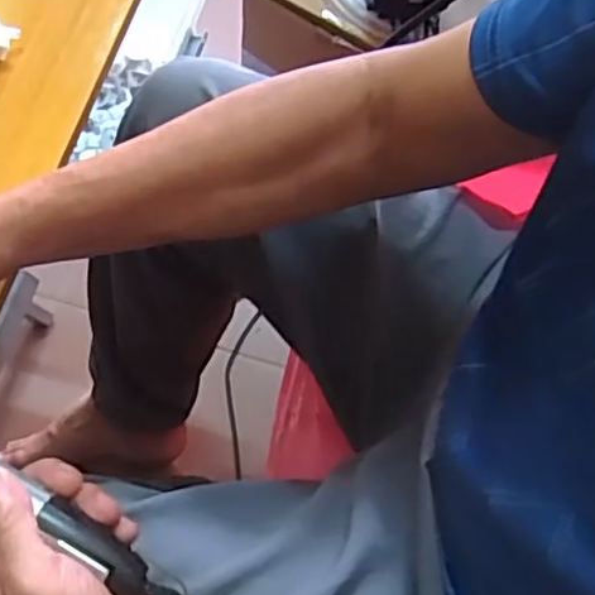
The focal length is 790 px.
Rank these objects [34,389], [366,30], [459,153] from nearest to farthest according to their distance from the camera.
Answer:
1. [459,153]
2. [366,30]
3. [34,389]

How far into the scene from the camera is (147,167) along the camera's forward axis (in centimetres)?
41.4

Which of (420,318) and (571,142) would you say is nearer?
(571,142)

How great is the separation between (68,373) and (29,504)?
0.572m

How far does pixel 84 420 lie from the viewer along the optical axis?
2.664ft

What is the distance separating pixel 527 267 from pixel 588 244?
0.058 metres

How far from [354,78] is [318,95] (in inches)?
0.80

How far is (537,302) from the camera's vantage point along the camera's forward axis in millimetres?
398

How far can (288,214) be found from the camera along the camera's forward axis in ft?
1.454

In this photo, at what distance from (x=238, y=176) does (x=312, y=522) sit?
8.97 inches

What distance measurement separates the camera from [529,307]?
0.406 metres

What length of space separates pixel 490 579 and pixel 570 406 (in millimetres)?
123

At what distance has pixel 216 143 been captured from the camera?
0.416 m

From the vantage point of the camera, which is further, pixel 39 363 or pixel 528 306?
pixel 39 363

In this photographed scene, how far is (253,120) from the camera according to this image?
1.364ft

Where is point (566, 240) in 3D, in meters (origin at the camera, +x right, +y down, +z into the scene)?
(0.121, -0.026, 0.366)

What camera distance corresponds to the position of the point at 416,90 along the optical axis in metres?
0.388

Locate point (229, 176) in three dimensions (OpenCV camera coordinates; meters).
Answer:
(-0.037, -0.066, 0.422)

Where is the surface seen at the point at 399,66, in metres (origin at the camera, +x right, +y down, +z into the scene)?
(0.053, -0.120, 0.404)

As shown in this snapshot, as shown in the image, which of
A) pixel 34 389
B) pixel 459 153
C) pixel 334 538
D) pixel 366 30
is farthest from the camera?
pixel 34 389

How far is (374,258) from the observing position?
21.43 inches

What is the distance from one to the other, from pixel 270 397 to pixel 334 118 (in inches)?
23.29

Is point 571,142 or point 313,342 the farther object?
point 313,342
